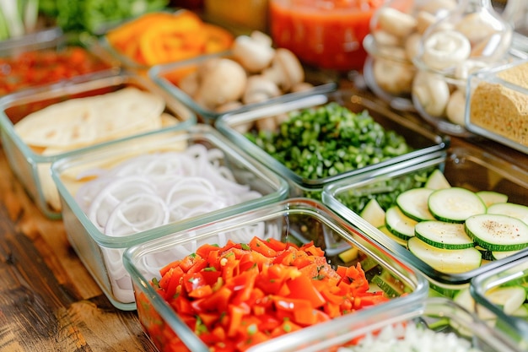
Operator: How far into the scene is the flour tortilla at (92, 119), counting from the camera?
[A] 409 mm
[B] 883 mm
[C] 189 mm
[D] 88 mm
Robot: B
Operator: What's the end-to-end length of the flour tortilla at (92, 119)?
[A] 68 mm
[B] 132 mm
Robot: B
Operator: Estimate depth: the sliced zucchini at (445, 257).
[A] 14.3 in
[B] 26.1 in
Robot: B
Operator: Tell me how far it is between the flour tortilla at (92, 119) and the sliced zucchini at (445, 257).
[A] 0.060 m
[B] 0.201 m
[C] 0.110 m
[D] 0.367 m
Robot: D
